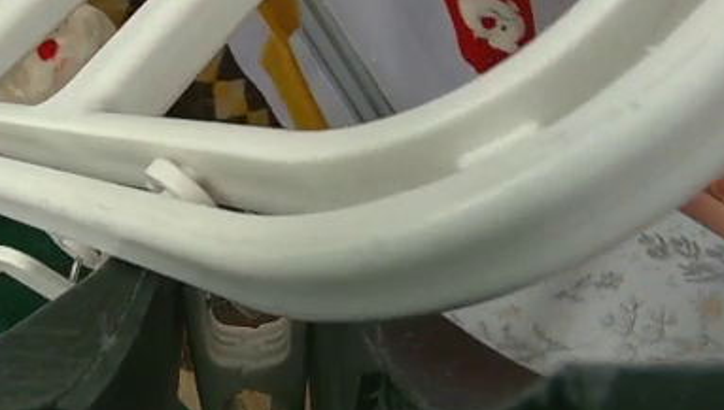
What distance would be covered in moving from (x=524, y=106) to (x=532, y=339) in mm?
599

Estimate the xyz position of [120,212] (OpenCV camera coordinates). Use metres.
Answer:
(-0.030, 0.001, 0.100)

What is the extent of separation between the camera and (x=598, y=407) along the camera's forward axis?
0.038 m

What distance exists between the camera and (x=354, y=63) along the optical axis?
863 mm

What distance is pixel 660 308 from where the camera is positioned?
2.071ft

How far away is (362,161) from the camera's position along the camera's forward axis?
0.088 m

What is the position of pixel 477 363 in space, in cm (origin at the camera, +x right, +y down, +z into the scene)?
(1.1, 1.5, 8.2)

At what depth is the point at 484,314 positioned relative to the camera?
0.697 m

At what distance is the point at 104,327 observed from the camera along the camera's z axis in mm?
88

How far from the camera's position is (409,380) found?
0.075 m

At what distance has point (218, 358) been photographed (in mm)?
123

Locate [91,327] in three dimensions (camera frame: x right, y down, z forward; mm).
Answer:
(-30, 13, 88)

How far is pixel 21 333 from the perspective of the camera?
0.283 ft
